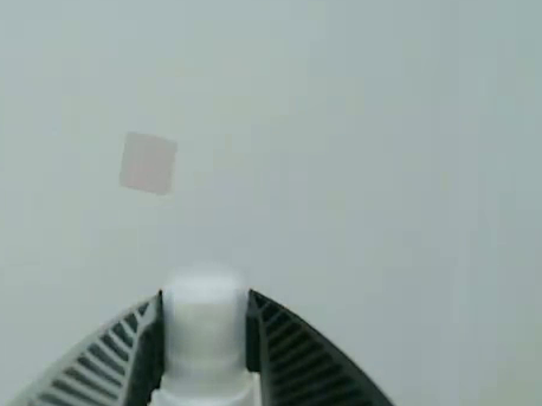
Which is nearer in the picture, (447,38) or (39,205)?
(39,205)

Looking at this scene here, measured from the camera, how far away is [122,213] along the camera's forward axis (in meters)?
0.54

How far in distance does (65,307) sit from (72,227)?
0.254 ft

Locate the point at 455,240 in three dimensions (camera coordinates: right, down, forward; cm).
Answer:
(27.7, 5.7, 83.2)

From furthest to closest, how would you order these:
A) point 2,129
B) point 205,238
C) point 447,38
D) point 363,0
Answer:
point 447,38
point 363,0
point 205,238
point 2,129

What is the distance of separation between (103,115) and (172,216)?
126 millimetres

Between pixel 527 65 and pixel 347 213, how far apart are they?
1.093ft

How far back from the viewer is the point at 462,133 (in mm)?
817

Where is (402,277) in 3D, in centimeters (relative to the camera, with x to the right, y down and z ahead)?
(18.5, 10.5, 76.7)

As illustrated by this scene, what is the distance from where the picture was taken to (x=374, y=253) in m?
0.73

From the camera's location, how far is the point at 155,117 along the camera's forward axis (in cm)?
55.4

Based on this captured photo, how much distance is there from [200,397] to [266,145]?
1.696 ft

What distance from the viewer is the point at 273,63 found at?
0.64 metres

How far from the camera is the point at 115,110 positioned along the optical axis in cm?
53.0

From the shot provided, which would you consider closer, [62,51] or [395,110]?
[62,51]

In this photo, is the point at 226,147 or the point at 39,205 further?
the point at 226,147

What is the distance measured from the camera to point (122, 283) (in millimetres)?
536

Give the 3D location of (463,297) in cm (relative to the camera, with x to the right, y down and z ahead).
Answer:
(28.8, 14.3, 82.9)

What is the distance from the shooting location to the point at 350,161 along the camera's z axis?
704mm

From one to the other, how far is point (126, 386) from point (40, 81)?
0.47 metres

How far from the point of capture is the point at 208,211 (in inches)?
23.23

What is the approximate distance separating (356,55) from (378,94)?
0.06 metres

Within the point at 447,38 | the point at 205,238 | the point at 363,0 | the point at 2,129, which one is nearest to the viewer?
the point at 2,129
